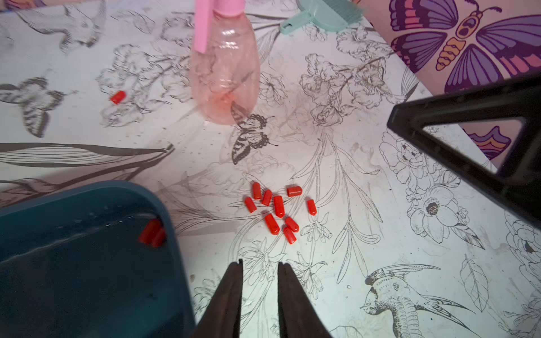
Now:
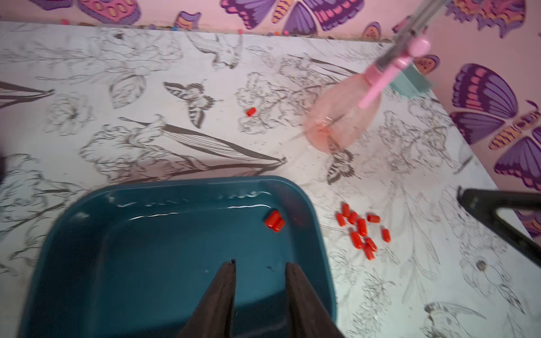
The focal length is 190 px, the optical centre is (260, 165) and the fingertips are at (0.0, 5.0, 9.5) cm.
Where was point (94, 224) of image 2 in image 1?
out of view
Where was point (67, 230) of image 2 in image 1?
out of view
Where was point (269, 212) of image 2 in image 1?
[144, 225]
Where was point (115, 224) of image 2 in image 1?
out of view
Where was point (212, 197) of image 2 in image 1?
[41, 231]
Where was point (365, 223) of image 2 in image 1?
[282, 200]
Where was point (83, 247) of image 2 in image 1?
out of view
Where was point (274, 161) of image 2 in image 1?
[155, 154]
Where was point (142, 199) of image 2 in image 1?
out of view
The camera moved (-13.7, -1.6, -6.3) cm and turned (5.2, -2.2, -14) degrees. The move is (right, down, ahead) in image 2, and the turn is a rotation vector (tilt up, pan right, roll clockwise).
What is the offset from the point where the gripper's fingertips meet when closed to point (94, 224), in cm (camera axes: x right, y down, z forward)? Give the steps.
In image 1: out of view, so can't triangulate
Estimated depth ≈ 19.6 cm
Right of the camera ≈ -17.2 cm
Down from the camera ≈ 5.7 cm
From the fingertips = (right, down, depth) - fingertips = (-17.2, 5.7, 19.6) - (0.0, 5.0, 9.5) = (-17.2, 0.7, 10.1) cm
Between the fingers? no
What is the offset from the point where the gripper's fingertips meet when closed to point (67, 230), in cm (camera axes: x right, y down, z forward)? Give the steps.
In image 1: out of view, so can't triangulate
Estimated depth ≈ 17.0 cm
Right of the camera ≈ -17.4 cm
Down from the camera ≈ 5.5 cm
From the fingertips = (right, down, depth) - fingertips = (-17.4, 5.5, 17.0) - (0.0, 5.0, 9.5) = (-17.4, 0.5, 7.5) cm
Between the fingers? no
